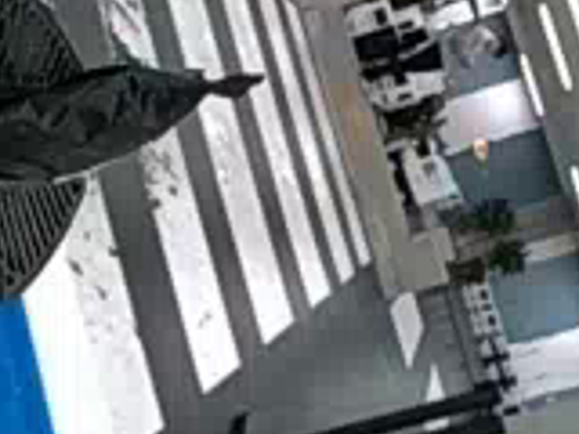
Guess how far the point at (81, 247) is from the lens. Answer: 2.03 m.
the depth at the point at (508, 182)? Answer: 11.68 m.
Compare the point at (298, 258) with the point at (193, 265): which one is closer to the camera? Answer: The point at (193, 265).
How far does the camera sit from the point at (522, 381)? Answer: 11.56 m.
